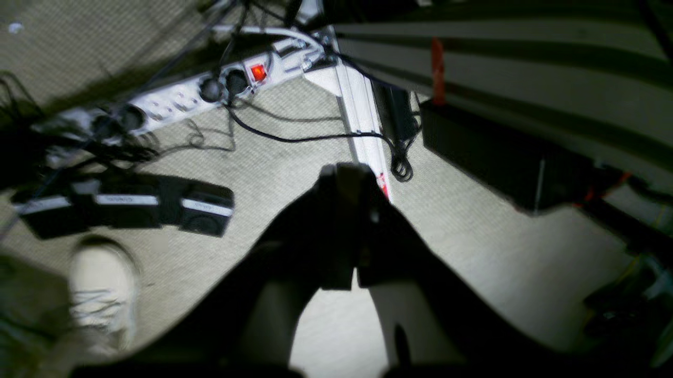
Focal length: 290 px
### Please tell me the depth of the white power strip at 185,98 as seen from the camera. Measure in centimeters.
46.9 cm

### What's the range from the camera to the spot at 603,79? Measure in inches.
4.4 in

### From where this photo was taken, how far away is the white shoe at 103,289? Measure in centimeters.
64.5 cm

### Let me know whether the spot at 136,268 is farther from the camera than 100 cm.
no

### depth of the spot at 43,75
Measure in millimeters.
469 mm

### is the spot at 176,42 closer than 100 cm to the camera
yes

